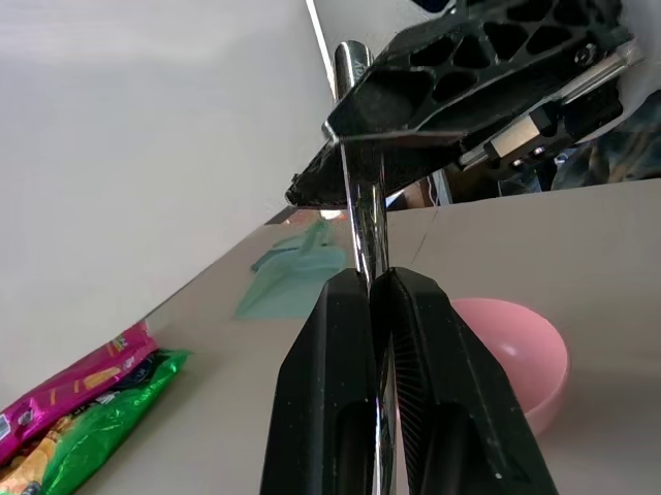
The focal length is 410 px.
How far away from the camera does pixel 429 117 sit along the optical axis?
0.091 m

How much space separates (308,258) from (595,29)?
50.8 cm

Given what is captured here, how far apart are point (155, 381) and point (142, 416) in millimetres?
35

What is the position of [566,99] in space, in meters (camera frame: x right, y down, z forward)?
(0.057, -0.037, 0.098)

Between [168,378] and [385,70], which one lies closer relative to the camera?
[385,70]

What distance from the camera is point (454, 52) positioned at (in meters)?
0.092

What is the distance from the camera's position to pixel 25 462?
1.176 ft

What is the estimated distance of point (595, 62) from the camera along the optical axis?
0.095 metres

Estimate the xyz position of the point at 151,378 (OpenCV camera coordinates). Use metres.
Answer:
(-0.192, 0.138, 0.429)

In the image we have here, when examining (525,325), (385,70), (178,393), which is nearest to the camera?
(385,70)

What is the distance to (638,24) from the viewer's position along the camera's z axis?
0.096 m

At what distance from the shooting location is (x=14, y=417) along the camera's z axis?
1.319 feet

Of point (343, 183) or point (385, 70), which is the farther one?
point (343, 183)

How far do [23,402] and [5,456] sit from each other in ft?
0.179

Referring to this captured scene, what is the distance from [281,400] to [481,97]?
7.8cm

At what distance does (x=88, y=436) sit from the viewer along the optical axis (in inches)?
14.48

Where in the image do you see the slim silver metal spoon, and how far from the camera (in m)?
[359, 207], 0.098 m

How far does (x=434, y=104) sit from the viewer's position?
0.299 feet
